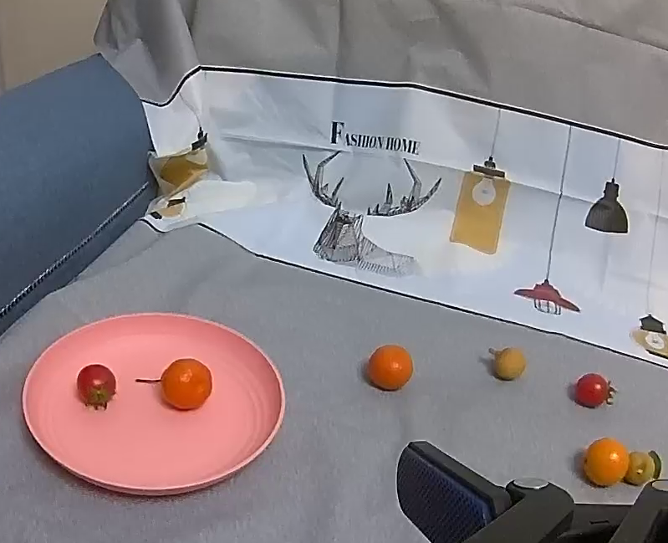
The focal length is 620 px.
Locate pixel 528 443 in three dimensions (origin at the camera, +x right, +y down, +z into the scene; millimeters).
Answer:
(170, 140, 500)

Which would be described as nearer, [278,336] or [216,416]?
[216,416]

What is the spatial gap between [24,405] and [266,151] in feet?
1.655

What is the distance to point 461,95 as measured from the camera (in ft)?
2.457

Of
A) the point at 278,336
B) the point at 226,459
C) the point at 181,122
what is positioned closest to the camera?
the point at 226,459

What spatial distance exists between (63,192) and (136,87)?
24.1cm

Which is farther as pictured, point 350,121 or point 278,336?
point 350,121

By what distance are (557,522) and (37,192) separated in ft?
1.808

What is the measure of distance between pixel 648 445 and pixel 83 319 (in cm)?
52.7

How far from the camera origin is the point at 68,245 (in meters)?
0.584

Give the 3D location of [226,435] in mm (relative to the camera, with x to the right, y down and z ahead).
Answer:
(-78, 122, 452)

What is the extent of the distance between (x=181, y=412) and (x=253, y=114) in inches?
18.04

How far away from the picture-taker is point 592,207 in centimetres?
75.5

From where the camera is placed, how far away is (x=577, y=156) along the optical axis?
74.8cm

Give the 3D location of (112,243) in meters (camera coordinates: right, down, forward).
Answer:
(-0.250, -0.034, 0.679)

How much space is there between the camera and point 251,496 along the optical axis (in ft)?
1.358

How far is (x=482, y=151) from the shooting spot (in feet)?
2.499

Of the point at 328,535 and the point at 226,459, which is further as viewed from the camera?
the point at 226,459

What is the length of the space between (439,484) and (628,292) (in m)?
0.691

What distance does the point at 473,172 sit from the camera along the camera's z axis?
2.527ft

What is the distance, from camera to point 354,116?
0.785 meters

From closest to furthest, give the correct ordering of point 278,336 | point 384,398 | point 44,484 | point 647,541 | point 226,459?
point 647,541 → point 44,484 → point 226,459 → point 384,398 → point 278,336

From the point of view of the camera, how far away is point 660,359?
618mm
